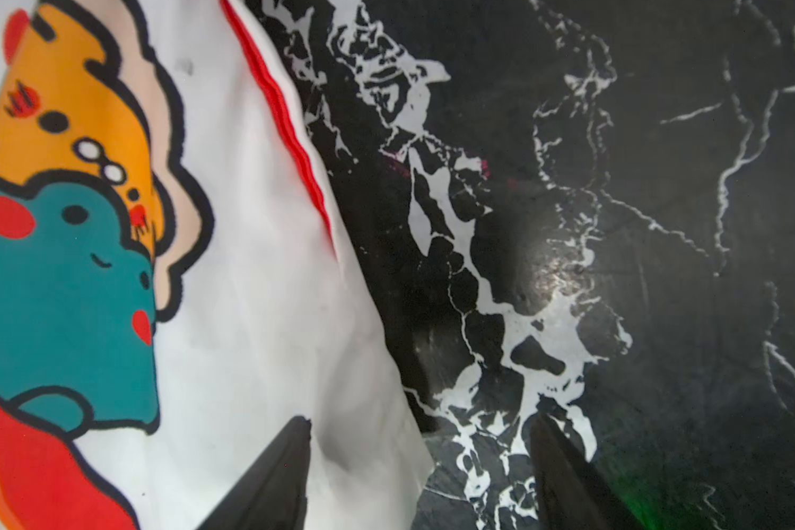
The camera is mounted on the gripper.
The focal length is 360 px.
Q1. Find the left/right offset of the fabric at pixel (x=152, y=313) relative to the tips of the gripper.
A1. 7.3 centimeters left

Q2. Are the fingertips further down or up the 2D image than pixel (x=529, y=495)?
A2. up

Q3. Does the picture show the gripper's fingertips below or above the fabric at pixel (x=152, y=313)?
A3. below

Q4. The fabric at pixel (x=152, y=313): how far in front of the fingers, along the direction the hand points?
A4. approximately 1.3 centimeters

